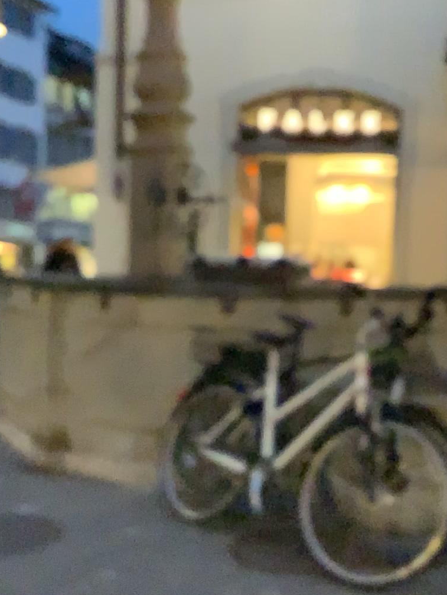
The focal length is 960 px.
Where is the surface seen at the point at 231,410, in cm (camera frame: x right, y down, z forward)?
(4, 54, 458)

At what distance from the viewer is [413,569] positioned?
3.58 meters

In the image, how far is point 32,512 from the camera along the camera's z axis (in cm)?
470

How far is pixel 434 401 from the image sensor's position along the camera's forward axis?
4.59 m

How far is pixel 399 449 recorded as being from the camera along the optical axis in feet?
12.4

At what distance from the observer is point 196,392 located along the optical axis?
490 cm

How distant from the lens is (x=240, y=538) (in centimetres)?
425

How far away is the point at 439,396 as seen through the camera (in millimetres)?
4646

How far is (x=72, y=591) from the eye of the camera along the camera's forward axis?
11.7 feet

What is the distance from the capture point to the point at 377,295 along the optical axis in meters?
4.22
